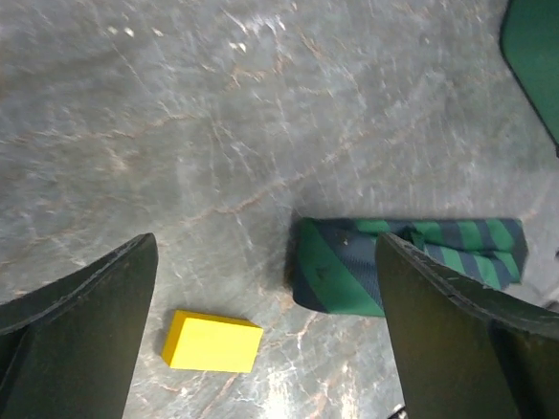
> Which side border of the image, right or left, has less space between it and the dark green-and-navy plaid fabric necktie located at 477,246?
right
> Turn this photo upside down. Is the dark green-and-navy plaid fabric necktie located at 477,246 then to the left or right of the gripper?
left
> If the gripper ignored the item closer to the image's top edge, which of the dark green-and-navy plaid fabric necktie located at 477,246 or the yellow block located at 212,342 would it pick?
the yellow block
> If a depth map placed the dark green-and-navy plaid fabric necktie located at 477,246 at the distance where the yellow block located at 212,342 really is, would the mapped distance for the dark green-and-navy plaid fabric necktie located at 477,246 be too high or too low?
too low
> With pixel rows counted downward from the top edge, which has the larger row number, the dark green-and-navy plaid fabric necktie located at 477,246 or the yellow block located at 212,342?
the yellow block
